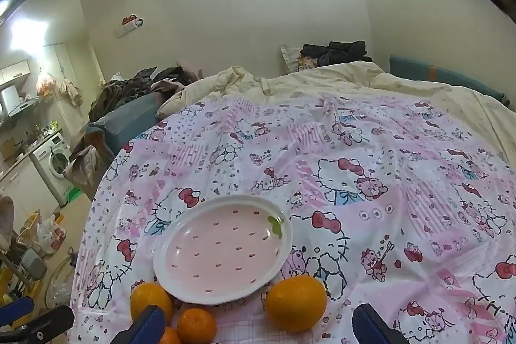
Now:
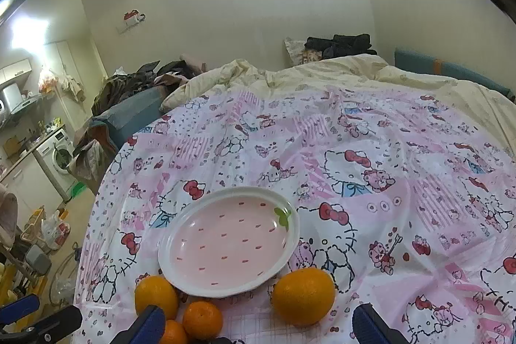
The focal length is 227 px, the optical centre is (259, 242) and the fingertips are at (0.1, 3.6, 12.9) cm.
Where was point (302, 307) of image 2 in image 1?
[295, 313]
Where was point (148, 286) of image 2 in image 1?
[144, 293]
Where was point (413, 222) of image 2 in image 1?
[405, 229]
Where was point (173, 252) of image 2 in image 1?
[167, 259]
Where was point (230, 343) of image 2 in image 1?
out of view
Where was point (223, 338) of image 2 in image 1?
out of view
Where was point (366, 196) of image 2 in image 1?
[359, 204]
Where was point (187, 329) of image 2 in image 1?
[181, 335]
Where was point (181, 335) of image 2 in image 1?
[176, 341]
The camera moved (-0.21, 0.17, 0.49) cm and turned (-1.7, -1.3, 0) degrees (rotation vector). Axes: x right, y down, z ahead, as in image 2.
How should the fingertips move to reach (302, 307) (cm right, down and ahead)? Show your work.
Match in image 1: (295, 313)
Lens distortion: small
With the camera's turn undone = (295, 313) rotated by (1.7, 1.3, 0) degrees = (300, 306)
Parallax in x = 300 - 302 = -2 px, too small to triangulate
Depth ~ 20.1 cm
Right of the camera ~ 4.0 cm
Down from the camera ~ 5.9 cm
From the fingertips = (right, down, depth) - fingertips = (4.0, 5.9, 20.1) - (0.1, 3.6, 12.9) = (3.9, 2.3, 7.2) cm
If I closed now, would that point be between the fingertips? no
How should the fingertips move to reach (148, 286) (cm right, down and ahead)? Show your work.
Match in image 1: (144, 293)
Lens distortion: too large to triangulate
Depth ~ 23.9 cm
Right of the camera ~ -12.9 cm
Down from the camera ~ 5.2 cm
From the fingertips = (right, down, depth) - fingertips = (-12.9, 5.2, 23.9) - (0.1, 3.6, 12.9) = (-13.0, 1.6, 11.0) cm
If I closed now, would that point be between the fingertips? no
